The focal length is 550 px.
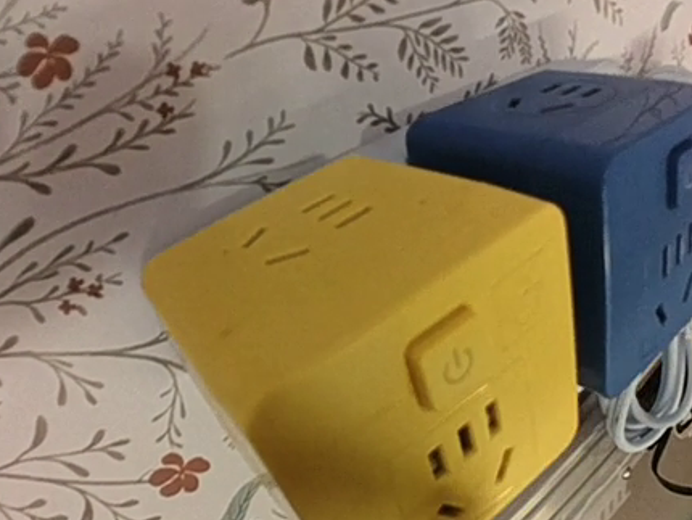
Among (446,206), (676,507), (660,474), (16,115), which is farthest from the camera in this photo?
(676,507)

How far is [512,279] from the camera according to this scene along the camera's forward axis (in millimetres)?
79

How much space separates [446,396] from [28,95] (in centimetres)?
11.0

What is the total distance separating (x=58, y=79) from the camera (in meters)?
0.11

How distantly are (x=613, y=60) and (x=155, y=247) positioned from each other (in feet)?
0.67

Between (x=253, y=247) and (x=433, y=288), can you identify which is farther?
(x=253, y=247)

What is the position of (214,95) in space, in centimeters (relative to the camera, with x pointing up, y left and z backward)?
(4.2, 3.4, -13.3)

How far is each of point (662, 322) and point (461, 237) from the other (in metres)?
0.07

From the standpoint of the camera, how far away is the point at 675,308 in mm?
114

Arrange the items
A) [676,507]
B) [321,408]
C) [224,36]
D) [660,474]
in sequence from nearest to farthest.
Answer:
[321,408] < [224,36] < [660,474] < [676,507]

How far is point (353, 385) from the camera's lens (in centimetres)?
6.8

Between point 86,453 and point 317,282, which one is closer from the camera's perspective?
point 317,282

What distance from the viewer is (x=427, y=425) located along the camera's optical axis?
0.254 ft

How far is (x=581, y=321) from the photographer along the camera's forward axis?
0.10 m

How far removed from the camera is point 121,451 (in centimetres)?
14.4

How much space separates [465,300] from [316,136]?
90 millimetres

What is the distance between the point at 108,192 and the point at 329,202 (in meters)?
0.06

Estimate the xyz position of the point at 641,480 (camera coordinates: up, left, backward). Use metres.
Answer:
(-0.180, -0.238, -0.376)

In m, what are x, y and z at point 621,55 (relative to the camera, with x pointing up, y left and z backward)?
(0.094, -0.124, -0.216)

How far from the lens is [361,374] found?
69mm

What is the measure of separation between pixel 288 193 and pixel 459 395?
5.6cm

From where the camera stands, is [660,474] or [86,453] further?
[660,474]

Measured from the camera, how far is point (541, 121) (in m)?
0.11
